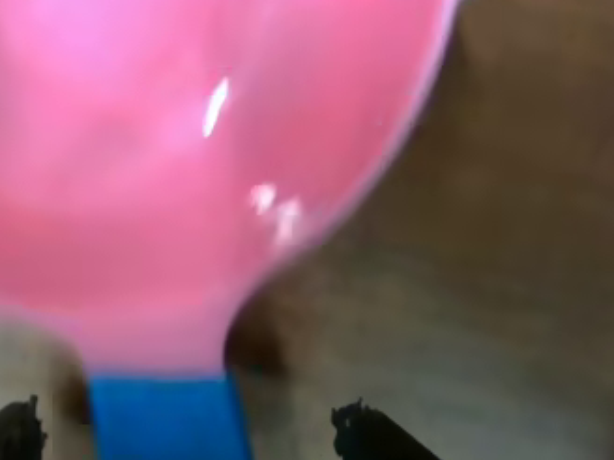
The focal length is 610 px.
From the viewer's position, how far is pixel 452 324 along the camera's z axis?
116mm

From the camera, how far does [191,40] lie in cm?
9.0

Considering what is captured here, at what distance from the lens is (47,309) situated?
0.083m

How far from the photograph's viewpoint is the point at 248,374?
0.109 meters

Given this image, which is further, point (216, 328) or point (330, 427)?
point (330, 427)

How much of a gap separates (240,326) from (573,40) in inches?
2.90

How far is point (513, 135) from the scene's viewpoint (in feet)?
0.361

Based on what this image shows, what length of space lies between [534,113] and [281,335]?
0.188 feet

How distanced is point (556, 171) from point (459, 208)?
0.060ft

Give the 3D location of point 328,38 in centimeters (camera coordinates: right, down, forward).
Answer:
(0.3, -2.9, 9.3)

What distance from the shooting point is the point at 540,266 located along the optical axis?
0.117 m

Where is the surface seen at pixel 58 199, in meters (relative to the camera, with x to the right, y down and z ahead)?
(-0.038, -0.005, 0.088)

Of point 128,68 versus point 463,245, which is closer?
point 128,68

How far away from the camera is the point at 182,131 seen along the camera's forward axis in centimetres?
9.2

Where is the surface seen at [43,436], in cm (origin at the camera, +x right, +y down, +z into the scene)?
(-4.7, 3.7, 10.2)

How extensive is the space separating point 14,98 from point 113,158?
0.056 feet

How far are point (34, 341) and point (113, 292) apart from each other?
0.023m

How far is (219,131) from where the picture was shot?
9.3 centimetres

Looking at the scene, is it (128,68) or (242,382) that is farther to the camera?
(242,382)

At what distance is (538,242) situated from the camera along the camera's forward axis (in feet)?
0.380

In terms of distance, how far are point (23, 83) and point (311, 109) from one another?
0.044 meters
